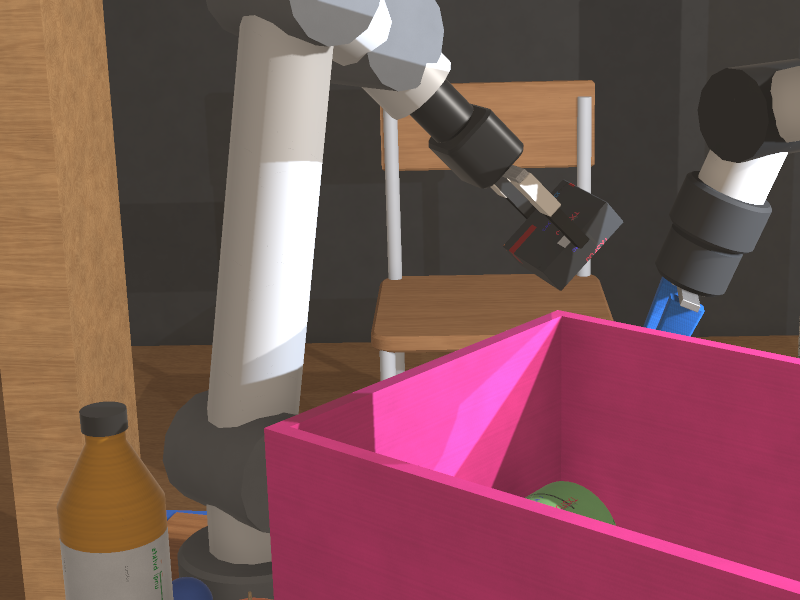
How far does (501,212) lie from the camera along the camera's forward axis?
13.068 feet

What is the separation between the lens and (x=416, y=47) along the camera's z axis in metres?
1.222

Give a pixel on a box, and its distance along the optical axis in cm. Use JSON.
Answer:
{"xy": [551, 243], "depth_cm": 131.7}

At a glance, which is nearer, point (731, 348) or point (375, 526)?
point (375, 526)

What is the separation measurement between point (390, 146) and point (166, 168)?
1243 mm

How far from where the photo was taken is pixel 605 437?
1071 millimetres

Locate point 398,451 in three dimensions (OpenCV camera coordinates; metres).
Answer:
(-0.001, 0.098, 0.953)

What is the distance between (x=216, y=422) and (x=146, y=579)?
17.4 centimetres

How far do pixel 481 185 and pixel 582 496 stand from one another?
0.350m

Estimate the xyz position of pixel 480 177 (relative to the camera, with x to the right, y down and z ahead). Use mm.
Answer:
(69, -105, 1266)

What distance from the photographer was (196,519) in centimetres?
127.8

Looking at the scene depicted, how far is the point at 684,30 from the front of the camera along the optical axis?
383.1 centimetres

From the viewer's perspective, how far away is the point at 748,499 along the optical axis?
100.2cm

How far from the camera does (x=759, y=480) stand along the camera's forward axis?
3.258 ft

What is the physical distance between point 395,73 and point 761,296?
9.794ft

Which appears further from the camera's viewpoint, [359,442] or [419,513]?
[359,442]

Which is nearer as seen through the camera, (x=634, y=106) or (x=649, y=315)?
(x=649, y=315)

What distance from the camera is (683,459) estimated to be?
1030 mm
